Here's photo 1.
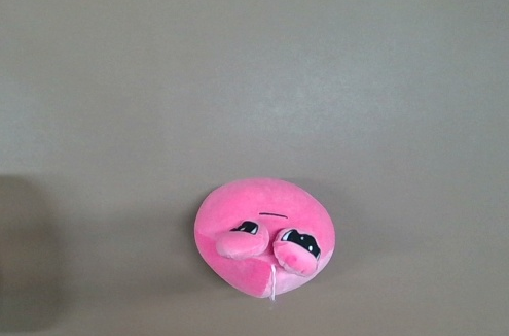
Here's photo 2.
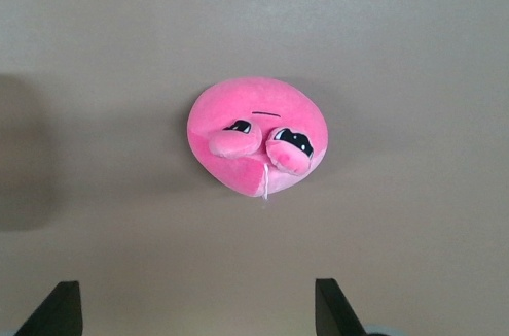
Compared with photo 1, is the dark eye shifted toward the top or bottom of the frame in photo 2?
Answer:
top
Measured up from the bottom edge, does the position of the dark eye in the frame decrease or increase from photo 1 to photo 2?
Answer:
increase
